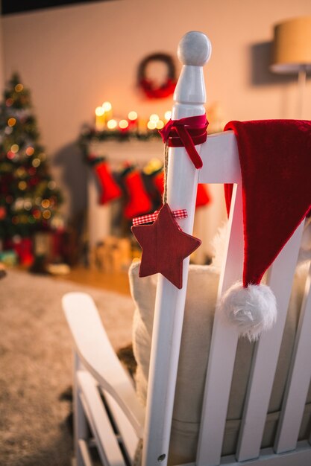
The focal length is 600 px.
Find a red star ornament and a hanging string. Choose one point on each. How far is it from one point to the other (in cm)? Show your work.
Red star ornament: at (164, 247), depth: about 94.9 cm
Hanging string: at (165, 172), depth: about 94.5 cm
Gap in the image plane: about 11.8 cm
Depth gap = 94.9 - 94.5 = 0.4 cm
Distance = sqrt(gap in the image plane^2 + depth gap^2) = sqrt(11.8^2 + 0.4^2) = 11.8 cm
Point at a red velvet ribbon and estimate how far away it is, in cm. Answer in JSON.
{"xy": [186, 135], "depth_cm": 88.1}
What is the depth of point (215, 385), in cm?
106.2
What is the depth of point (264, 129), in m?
0.925
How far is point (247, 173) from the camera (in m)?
0.931
